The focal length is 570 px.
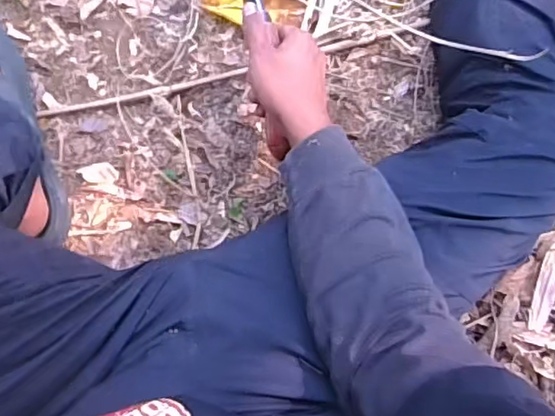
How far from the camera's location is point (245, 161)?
653 millimetres

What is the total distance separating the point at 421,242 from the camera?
0.515 metres

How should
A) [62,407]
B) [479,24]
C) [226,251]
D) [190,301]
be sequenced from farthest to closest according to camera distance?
[479,24] → [226,251] → [190,301] → [62,407]

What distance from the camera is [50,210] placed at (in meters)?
0.589

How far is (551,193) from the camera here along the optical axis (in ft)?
1.760

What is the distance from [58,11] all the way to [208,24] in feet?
0.529

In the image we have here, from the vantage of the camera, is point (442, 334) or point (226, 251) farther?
point (226, 251)

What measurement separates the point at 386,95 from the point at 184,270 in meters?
0.339

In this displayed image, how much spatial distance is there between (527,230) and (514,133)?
94 mm

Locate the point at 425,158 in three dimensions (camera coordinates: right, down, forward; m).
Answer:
(0.144, -0.047, 0.551)

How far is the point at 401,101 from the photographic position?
67.5cm

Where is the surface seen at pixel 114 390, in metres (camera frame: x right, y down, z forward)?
(-0.115, 0.131, 0.407)

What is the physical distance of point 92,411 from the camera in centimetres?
40.1

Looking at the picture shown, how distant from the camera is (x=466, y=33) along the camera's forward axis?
59.8 cm

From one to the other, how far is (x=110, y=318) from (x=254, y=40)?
283mm

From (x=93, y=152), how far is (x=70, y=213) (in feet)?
0.234

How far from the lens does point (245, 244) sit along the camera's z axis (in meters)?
0.511

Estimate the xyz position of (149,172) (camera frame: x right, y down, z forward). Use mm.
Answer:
(-140, -37, 641)

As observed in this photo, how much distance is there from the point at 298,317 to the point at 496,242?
0.207 m

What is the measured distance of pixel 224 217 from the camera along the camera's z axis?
639 mm

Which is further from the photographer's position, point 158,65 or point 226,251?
point 158,65

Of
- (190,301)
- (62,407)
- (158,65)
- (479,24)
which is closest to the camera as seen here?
(62,407)
